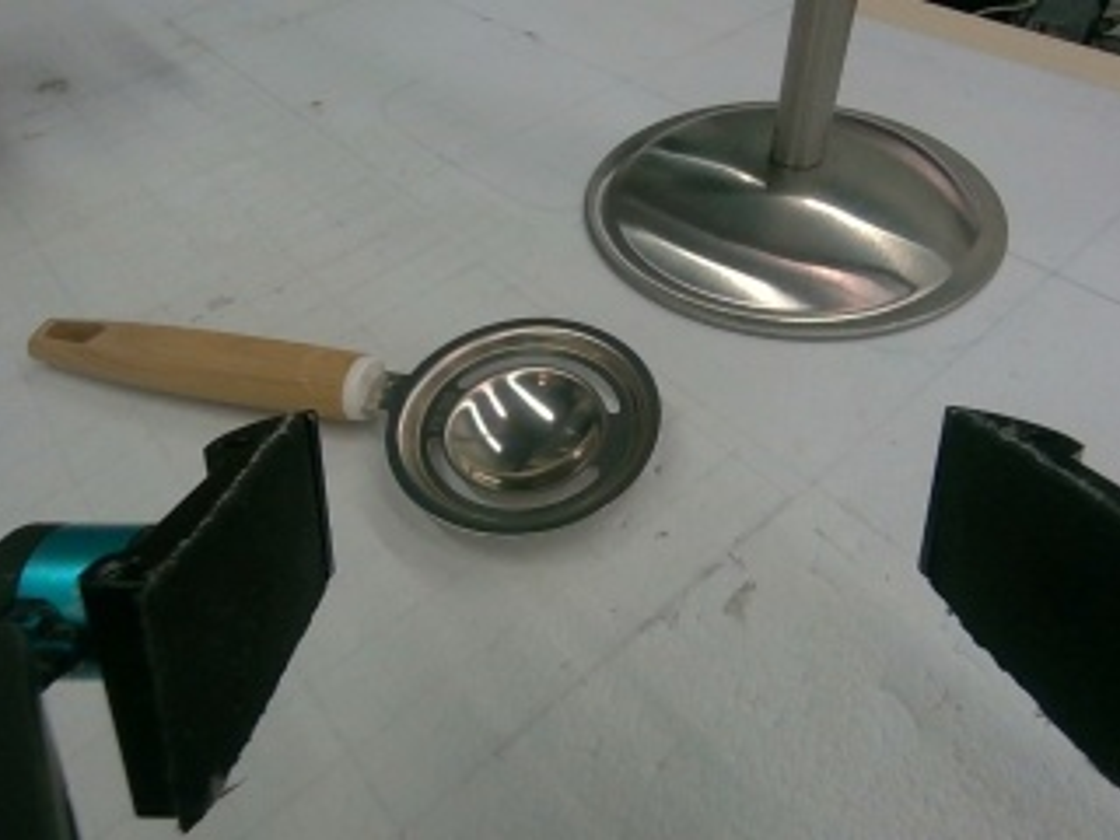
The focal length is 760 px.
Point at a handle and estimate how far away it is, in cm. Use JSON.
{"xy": [271, 376], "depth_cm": 21.3}
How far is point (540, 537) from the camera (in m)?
0.19
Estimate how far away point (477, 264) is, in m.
0.27
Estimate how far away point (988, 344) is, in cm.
22.2
